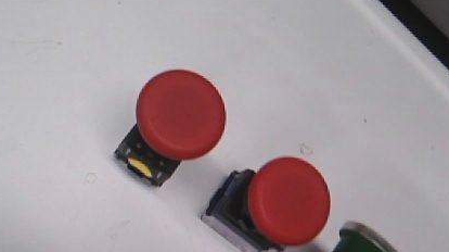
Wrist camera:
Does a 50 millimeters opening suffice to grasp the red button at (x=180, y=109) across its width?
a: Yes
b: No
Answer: a: Yes
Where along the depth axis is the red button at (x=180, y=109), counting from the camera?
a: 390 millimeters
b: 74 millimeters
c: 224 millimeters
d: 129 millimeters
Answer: c: 224 millimeters
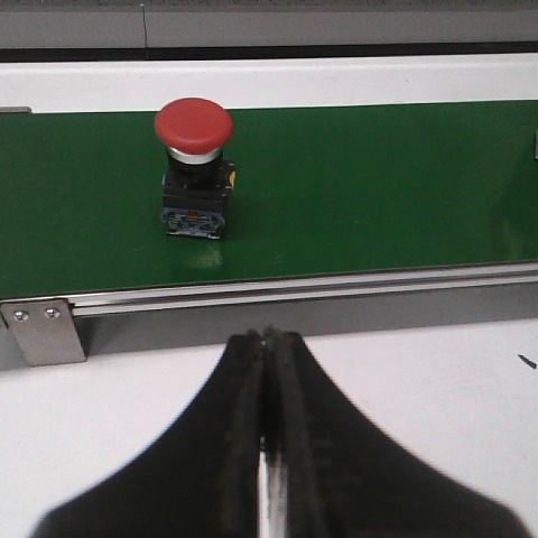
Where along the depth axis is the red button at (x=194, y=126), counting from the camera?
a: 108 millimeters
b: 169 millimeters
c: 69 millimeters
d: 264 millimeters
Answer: d: 264 millimeters
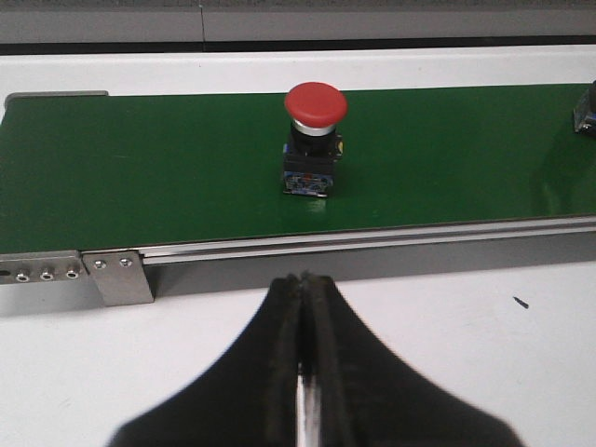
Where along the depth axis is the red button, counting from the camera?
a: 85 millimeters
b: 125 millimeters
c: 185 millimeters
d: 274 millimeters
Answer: d: 274 millimeters
